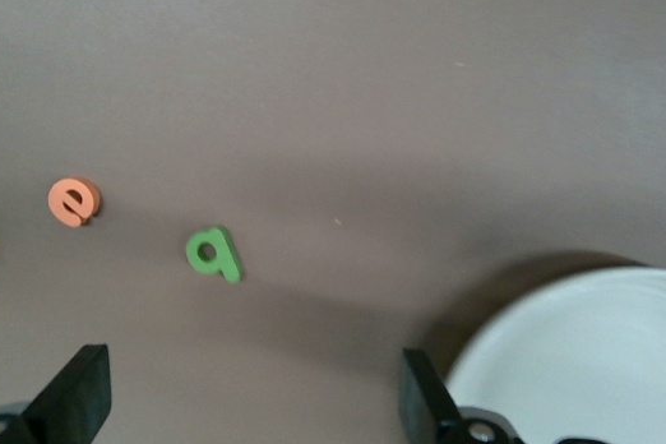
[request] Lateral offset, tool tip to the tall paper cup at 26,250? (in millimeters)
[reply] Tall paper cup not found.
[request] Give the pixel coordinates of the half-hidden beige plate.
[reply] 595,364
